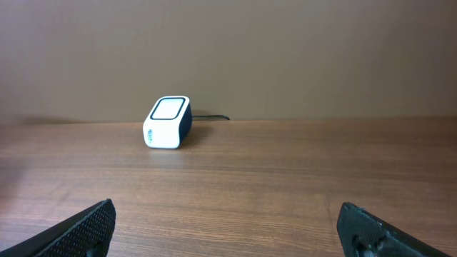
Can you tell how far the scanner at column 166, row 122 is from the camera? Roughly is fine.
Roughly 51 cm.
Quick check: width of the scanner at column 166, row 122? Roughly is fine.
Something like 11 cm.
